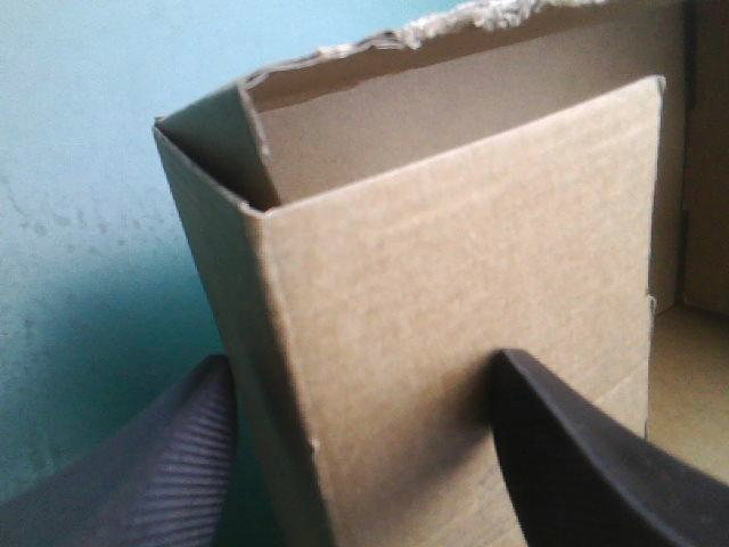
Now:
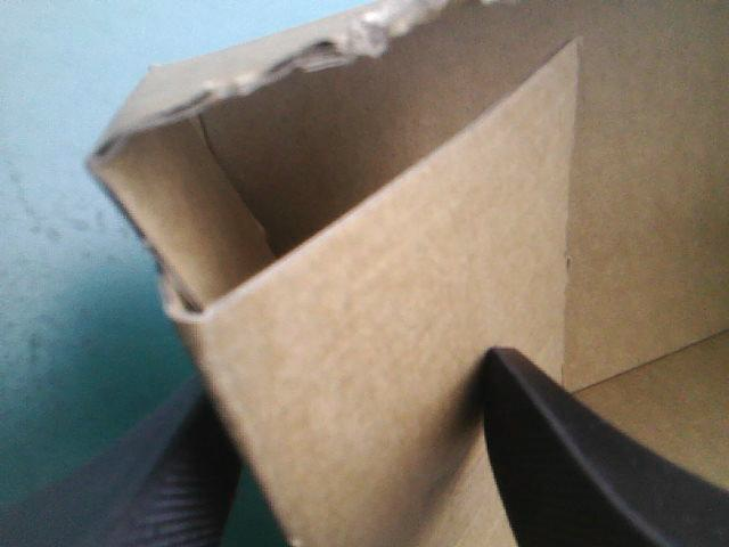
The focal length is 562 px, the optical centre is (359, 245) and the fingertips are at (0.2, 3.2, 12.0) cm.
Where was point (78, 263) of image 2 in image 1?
[62, 254]
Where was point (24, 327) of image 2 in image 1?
[17, 308]
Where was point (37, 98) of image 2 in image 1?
[22, 108]
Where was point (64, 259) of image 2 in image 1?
[50, 250]
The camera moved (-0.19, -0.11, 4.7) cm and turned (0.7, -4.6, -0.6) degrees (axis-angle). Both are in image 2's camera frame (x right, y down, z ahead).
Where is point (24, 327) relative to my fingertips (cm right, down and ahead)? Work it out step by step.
In image 1: (17, 308)
Lens distortion: small
Without the rotation = (17, 308) rotated by (-0.7, 4.6, 0.6) degrees = (75, 309)
Disparity in x = 75 - 24 = 51 px
Pixels from centre = 75 - 359 = -284 px
Depth = (focal length * move right - pixels from centre * move ahead) / disparity = (562 * (-0.19) - (-284) * 4.7) / 51 = (-106.78 - (-1334.8)) / 51 = 1228.02 / 51 = 24.1 cm
Right of the camera = (x - centre x) * depth / focal length = (24 - 359) * 24.1 / 562 = -14.4 cm
Down from the camera = (y - centre y) * depth / focal length = (327 - 245) * 24.1 / 562 = 3.5 cm
From the fingertips = (right, down, depth) - fingertips = (-14.4, 3.5, 24.1) - (0.2, 3.2, 12.0) = (-14.6, 0.3, 12.1) cm
Between the fingers? no
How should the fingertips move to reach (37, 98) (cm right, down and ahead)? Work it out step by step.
In image 1: (22, 108)
Lens distortion: small
Without the rotation = (22, 108) rotated by (-0.7, 4.6, 0.6) degrees = (83, 118)
Disparity in x = 83 - 37 = 46 px
Pixels from centre = 83 - 359 = -276 px
Depth = (focal length * move right - pixels from centre * move ahead) / disparity = (562 * (-0.19) - (-276) * 4.7) / 46 = (-106.78 - (-1297.2)) / 46 = 1190.42 / 46 = 25.9 cm
Right of the camera ≈ -14.7 cm
Down from the camera ≈ -6.7 cm
From the fingertips = (right, down, depth) - fingertips = (-14.7, -6.7, 25.9) - (0.2, 3.2, 12.0) = (-14.9, -9.9, 13.9) cm
Between the fingers? no
